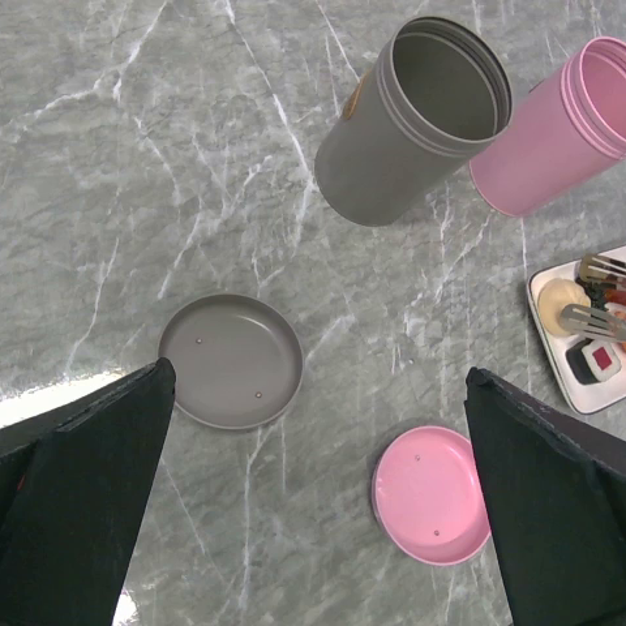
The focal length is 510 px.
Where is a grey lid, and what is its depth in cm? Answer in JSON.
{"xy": [232, 361], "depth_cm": 41.2}
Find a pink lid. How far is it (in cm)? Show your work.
Location: (431, 492)
Opposite edges: (411, 429), (443, 565)
Size in the image = sqrt((443 - 411)**2 + (565 - 429)**2) = 140 px
Real size ~ 11.2 cm
Depth = focal length * real size / size in the image = 510 * 11.2 / 140 = 40.8 cm
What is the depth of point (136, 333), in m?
0.395
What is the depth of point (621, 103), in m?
0.490
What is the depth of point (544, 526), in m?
0.091
